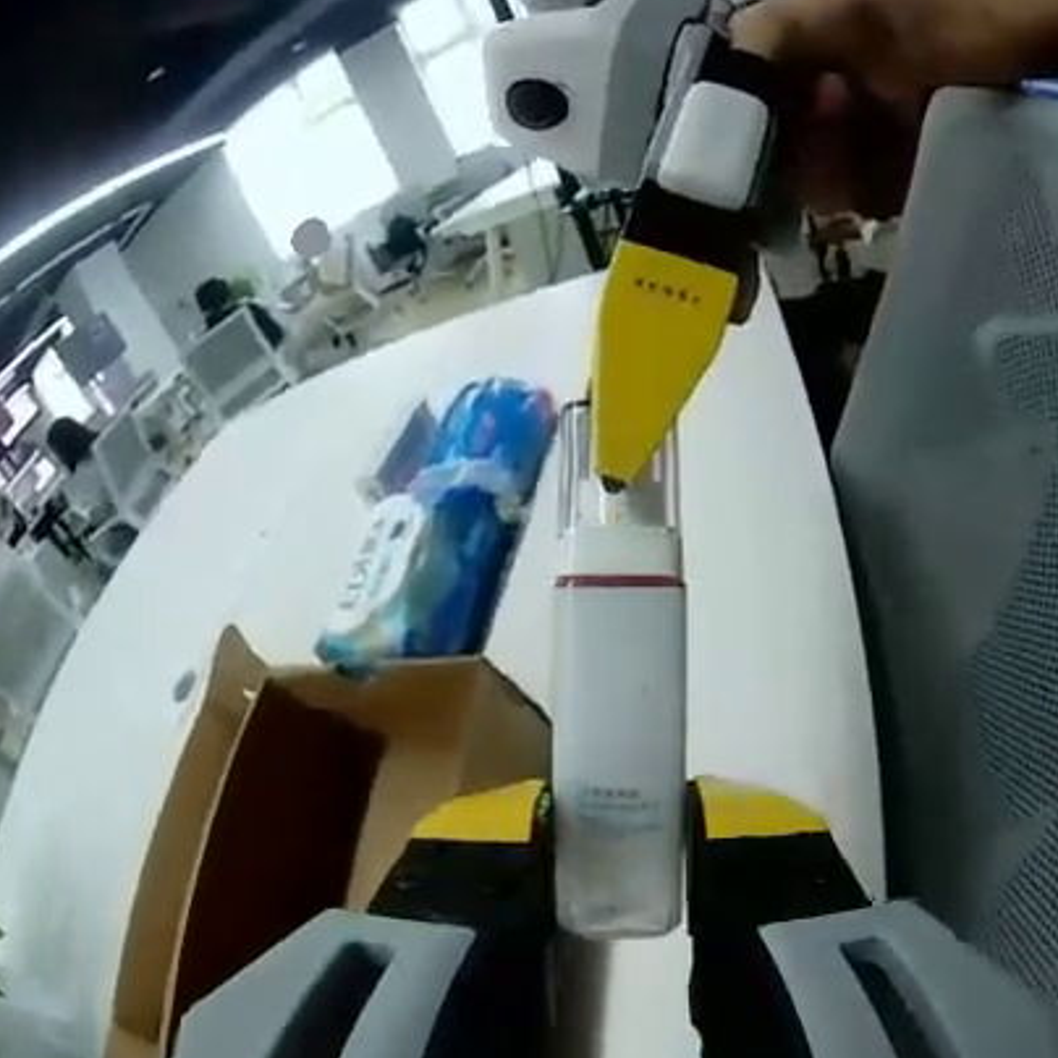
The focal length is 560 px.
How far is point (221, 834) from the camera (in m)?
0.205
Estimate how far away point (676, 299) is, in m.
0.103
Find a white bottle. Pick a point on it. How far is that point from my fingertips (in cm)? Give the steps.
Where the fingertips would meet: pixel (592, 757), depth ≈ 12.4 cm
White bottle: pixel (616, 711), depth ≈ 10.9 cm
Ahead = object depth − fingertip depth = 10.9 − 12.4 = -1.5 cm
Right of the fingertips ≈ 0.5 cm
Down from the fingertips ≈ -1.6 cm
Straight-line distance = √(ahead² + right² + down²) = √((-1.5)² + 0.5² + (-1.6)²) = 2.2 cm
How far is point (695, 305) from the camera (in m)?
0.103
